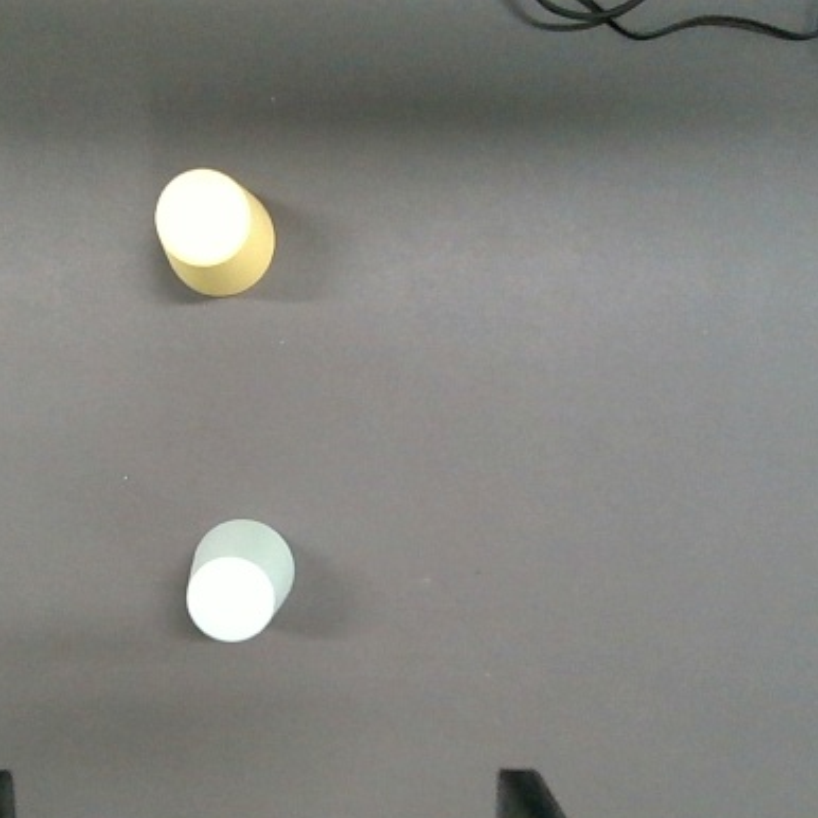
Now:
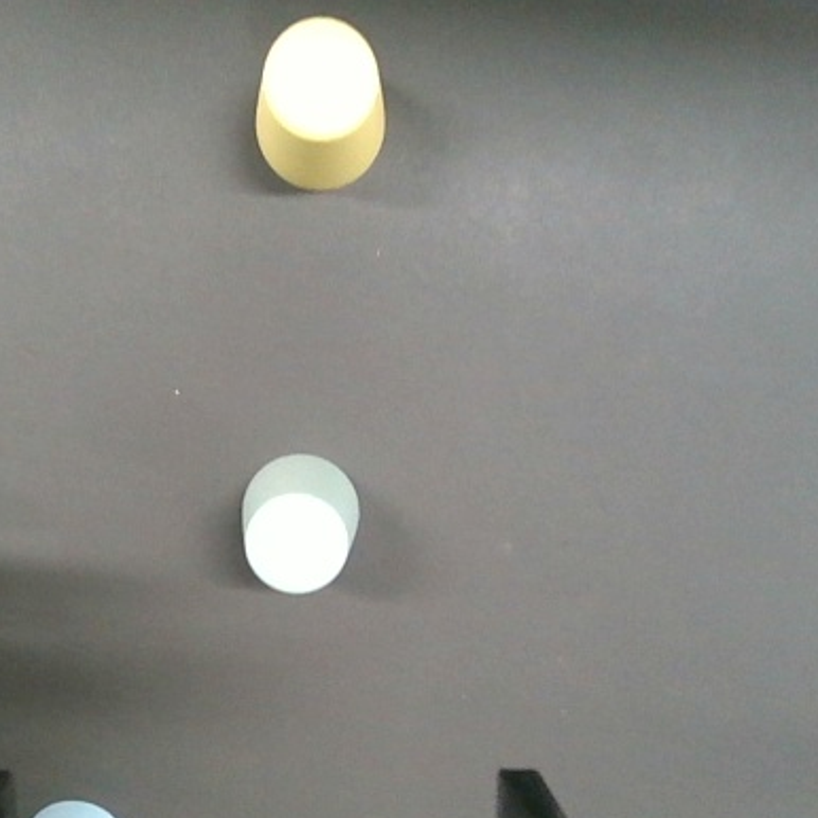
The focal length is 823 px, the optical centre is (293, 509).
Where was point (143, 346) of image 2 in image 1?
[92, 441]
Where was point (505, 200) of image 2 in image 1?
[384, 286]
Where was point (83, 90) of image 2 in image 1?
[21, 235]
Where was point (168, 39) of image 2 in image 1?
[86, 186]
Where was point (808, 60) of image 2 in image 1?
[625, 143]
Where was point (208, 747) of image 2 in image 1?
[187, 782]
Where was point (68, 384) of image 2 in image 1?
[33, 480]
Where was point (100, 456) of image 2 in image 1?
[66, 538]
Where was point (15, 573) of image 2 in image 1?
[5, 645]
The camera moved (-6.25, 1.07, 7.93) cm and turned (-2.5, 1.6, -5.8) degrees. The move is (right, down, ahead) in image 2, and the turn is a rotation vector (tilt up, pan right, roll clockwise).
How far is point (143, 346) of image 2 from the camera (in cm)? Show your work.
Match in image 1: (92, 441)
Lens distortion: small
Without the rotation = (92, 441) rotated by (2.5, -1.6, 5.8) degrees = (76, 383)
Shift in x = 76 − 143 = -67 px
Pixels from centre = 76 − 293 = -217 px
Depth = (focal length × move right − pixels from centre × move ahead) / shift = (823 × (-6.25) − (-217) × 7.93) / (-67) = (-5143.75 − (-1720.81)) / (-67) = -3422.94 / (-67) = 51.1 cm
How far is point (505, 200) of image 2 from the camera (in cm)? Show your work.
Match in image 1: (384, 286)
Lens distortion: small
Without the rotation = (384, 286) rotated by (2.5, -1.6, 5.8) degrees = (386, 257)
Shift in x = 386 − 505 = -119 px
Pixels from centre = 386 − 293 = 93 px
Depth = (focal length × move right − pixels from centre × move ahead) / shift = (823 × (-6.25) − 93 × 7.93) / (-119) = (-5143.75 − 737.49) / (-119) = -5881.24 / (-119) = 49.4 cm
